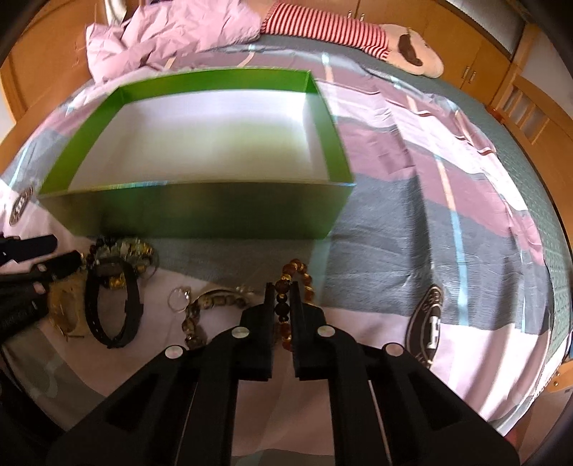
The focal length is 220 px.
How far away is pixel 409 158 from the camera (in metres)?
0.233

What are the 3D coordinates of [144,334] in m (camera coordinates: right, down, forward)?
(-0.107, 0.078, 0.133)

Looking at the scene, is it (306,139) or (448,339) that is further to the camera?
(306,139)

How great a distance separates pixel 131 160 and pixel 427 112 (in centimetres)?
55.8

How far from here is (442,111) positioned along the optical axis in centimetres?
40.5

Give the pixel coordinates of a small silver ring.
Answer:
(178, 298)

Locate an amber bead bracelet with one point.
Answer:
[306,278]

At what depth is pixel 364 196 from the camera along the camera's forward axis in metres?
0.219

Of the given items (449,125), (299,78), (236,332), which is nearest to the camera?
(236,332)

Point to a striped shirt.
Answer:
[357, 36]

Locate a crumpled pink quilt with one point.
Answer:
(172,36)

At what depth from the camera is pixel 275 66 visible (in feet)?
1.289

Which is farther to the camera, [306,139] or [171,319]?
[306,139]

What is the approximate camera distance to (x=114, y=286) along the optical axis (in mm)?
144

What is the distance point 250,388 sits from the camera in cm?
12.6

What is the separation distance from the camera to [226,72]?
0.707 feet

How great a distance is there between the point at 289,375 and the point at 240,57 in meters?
0.622

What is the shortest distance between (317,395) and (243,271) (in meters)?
0.112

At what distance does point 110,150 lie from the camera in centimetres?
21.6

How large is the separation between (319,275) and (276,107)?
23.0 cm

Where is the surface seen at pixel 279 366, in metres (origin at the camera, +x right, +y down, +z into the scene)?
(-0.003, 0.094, 0.136)
